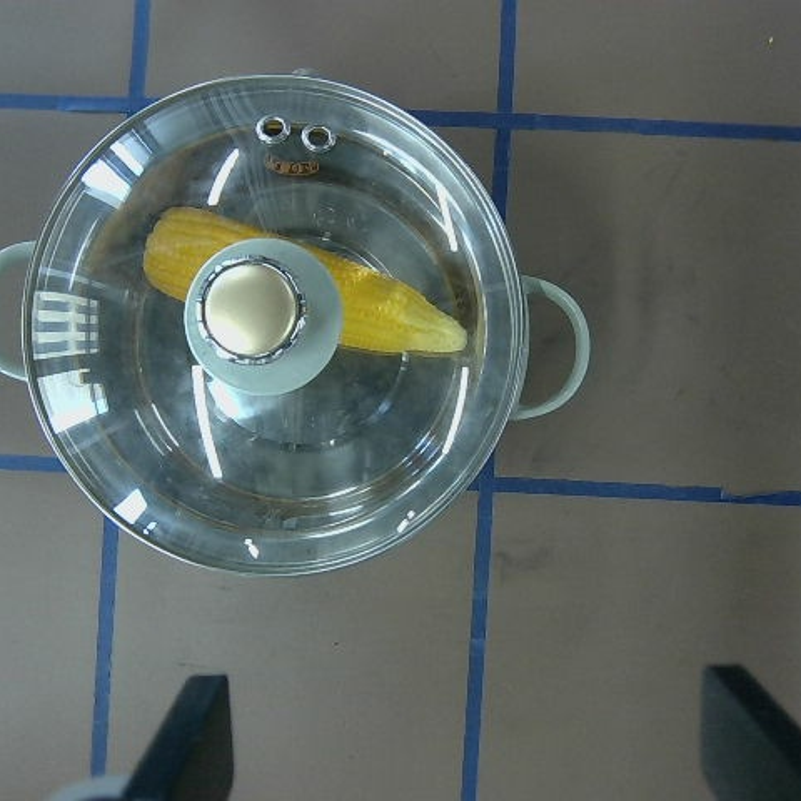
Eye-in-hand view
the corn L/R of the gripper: left
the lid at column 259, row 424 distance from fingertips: 12.6 inches
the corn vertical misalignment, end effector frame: up: 3.1 inches
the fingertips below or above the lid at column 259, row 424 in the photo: below
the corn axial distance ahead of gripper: 10.5 inches
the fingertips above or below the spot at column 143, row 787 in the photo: above
